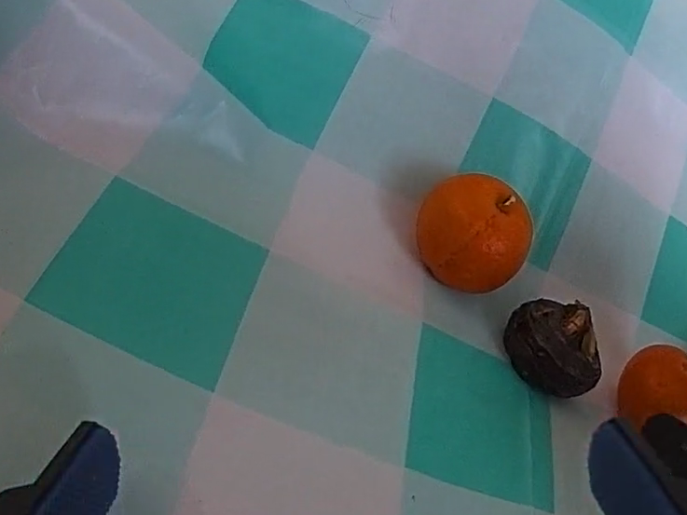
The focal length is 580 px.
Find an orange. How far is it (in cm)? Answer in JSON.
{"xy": [474, 227], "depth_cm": 19.8}
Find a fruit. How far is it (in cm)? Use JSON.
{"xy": [546, 336], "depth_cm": 19.6}
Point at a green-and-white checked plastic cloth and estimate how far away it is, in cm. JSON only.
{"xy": [55, 38], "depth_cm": 15.9}
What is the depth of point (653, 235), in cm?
25.6
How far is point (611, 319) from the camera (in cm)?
24.8
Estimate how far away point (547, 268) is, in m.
0.24
